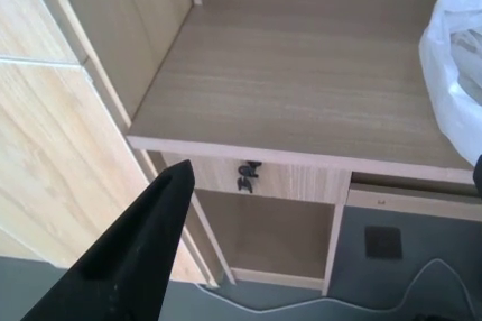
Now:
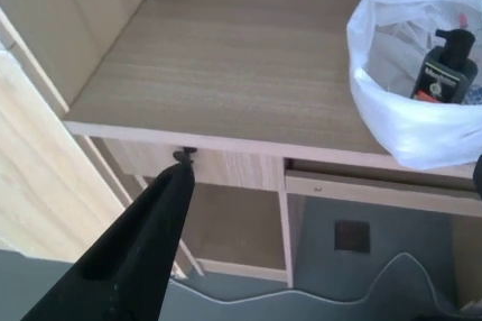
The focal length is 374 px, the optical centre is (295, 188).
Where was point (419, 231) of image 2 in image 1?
[451, 237]
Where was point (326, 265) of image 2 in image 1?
[359, 272]
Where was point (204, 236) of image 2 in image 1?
[239, 245]
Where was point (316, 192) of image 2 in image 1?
[379, 205]
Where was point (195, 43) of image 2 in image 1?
[252, 52]
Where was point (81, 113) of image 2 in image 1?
[143, 128]
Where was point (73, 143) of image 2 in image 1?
[131, 157]
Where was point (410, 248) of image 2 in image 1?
[443, 254]
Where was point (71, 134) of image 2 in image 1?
[131, 148]
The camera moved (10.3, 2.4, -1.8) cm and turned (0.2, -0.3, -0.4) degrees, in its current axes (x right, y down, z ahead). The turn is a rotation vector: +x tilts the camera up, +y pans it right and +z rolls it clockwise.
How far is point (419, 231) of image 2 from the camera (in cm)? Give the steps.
Same point in image 1: (451, 237)
Lens distortion: small
Corrected for the turn = (451, 237) rotated by (-0.2, 0.3, 0.4) degrees = (453, 240)
Shift in x = 453 - 419 = 34 px
Pixels from centre = 453 - 295 = 158 px
Depth = (focal length * move right - pixels from centre * move ahead) / shift = (374 * 10.3 - 158 * (-1.8)) / 34 = (3852.2 - (-284.4)) / 34 = 4136.6 / 34 = 121.7 cm
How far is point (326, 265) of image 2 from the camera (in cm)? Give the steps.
Same point in image 1: (359, 272)
Lens distortion: small
Corrected for the turn = (359, 272) rotated by (-0.2, 0.3, 0.4) degrees = (360, 274)
Shift in x = 360 - 326 = 34 px
Pixels from centre = 360 - 295 = 65 px
Depth = (focal length * move right - pixels from centre * move ahead) / shift = (374 * 10.3 - 65 * (-1.8)) / 34 = (3852.2 - (-117)) / 34 = 3969.2 / 34 = 116.7 cm
